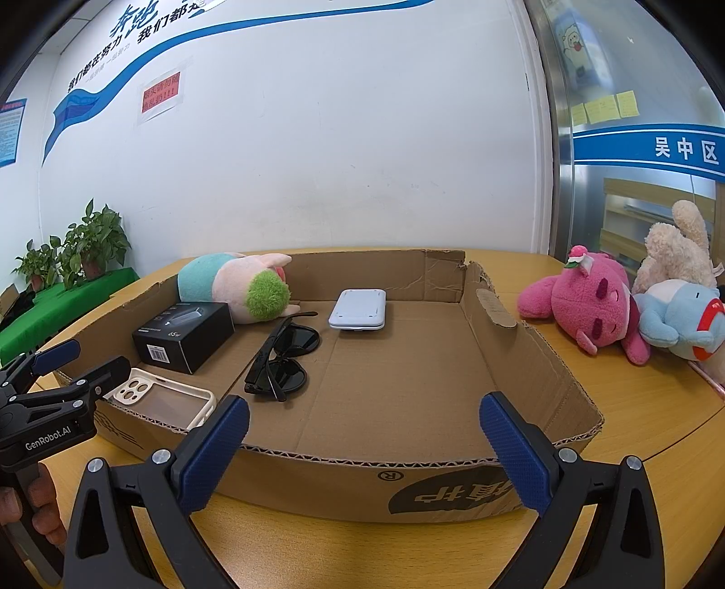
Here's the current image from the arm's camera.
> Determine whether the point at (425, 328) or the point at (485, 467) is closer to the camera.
The point at (485, 467)
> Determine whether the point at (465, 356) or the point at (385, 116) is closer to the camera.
The point at (465, 356)
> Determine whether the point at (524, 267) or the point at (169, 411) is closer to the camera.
The point at (169, 411)
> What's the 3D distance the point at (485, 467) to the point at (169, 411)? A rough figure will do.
26 cm
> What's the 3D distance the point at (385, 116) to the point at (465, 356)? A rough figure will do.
75 cm
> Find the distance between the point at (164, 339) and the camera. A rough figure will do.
24 cm
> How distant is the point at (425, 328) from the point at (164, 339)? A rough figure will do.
31 cm
